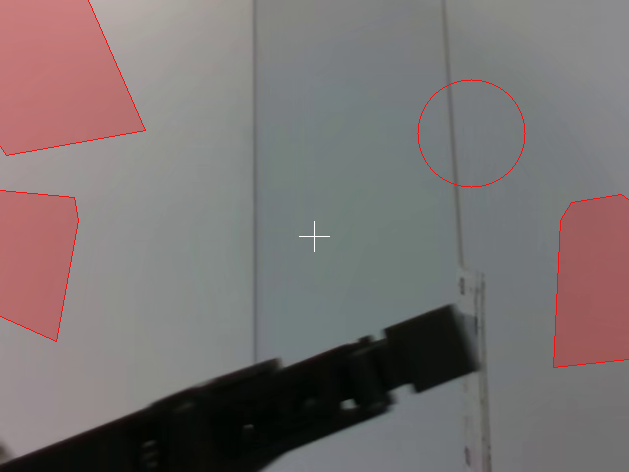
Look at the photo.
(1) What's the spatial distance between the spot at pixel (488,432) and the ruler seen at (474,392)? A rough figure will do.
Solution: 3 cm
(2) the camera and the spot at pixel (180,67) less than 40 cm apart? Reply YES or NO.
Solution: NO
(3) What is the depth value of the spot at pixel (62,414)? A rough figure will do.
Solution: 70 cm
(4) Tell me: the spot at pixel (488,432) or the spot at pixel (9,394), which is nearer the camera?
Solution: the spot at pixel (488,432)
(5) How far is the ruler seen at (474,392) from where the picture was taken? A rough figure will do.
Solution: 52 cm
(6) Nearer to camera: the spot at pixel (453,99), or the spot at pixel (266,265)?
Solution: the spot at pixel (453,99)
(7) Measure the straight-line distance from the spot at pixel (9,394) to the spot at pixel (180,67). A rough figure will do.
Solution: 47 cm
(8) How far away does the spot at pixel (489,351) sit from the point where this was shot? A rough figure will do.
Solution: 51 cm
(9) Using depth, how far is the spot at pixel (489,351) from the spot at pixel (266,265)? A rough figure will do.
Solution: 38 cm
